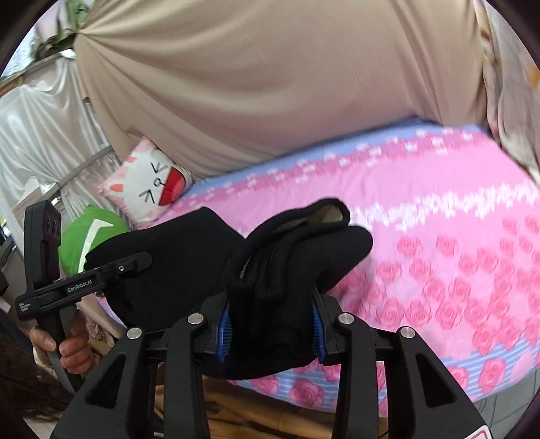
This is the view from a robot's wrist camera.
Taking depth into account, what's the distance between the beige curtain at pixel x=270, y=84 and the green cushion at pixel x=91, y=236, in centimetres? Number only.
83.1

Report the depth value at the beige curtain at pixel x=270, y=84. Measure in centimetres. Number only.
44.7

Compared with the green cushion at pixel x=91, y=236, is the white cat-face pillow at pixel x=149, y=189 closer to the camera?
No

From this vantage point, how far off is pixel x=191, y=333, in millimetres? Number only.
68

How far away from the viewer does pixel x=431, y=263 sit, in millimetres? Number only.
189

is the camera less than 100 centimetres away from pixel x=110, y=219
Yes

